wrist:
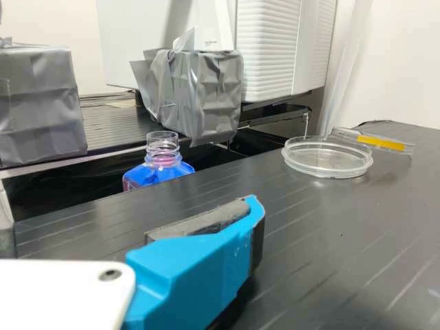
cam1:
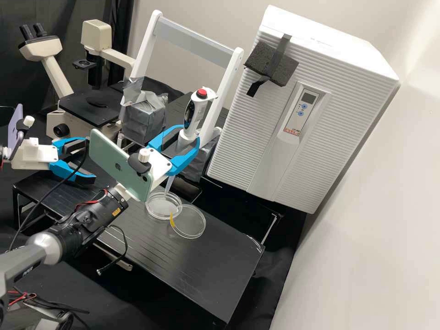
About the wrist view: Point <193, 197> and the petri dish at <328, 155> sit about 183 millimeters from each other.
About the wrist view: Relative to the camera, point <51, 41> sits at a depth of 919 millimeters.
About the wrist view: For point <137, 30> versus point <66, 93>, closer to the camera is point <66, 93>.
